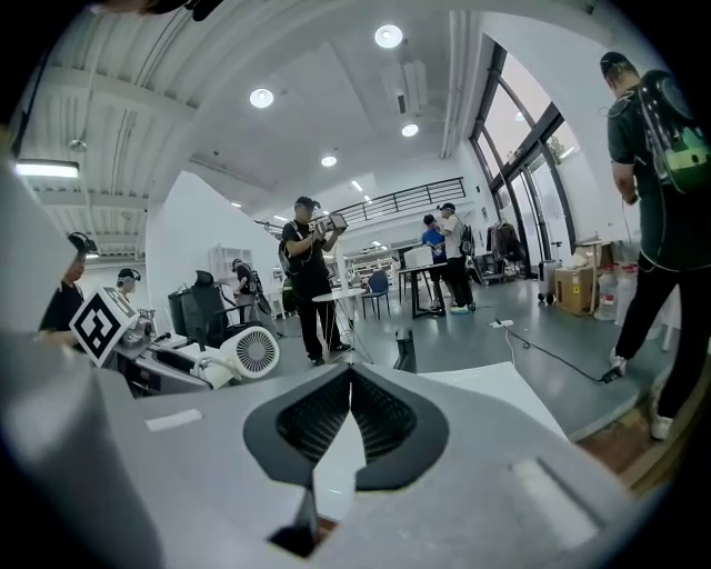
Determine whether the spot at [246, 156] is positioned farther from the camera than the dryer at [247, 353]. yes
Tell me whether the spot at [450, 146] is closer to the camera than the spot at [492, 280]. no
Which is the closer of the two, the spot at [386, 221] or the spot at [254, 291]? spot at [254, 291]
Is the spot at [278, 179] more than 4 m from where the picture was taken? yes
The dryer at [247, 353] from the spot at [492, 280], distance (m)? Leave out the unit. 4.77
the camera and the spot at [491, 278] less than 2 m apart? no
